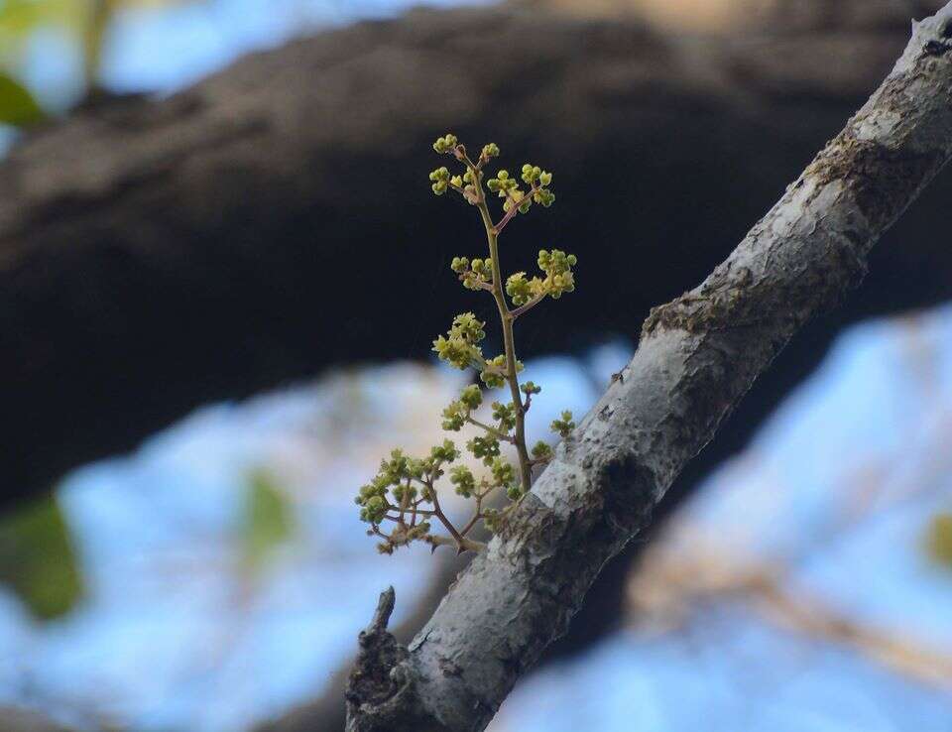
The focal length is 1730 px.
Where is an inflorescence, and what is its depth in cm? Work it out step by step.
Position in the image: (462, 351)
Endpoints: (438, 545), (528, 164)
Apparent size = sqrt((528 - 438)^2 + (545 - 164)^2) = 391 px
True size ≈ 7.8 cm
Distance = focal length * true size / apparent size = 1730 * 7.8 / 391 = 34.5 cm
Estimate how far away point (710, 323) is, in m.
0.341
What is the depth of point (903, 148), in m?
0.351
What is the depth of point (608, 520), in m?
0.325
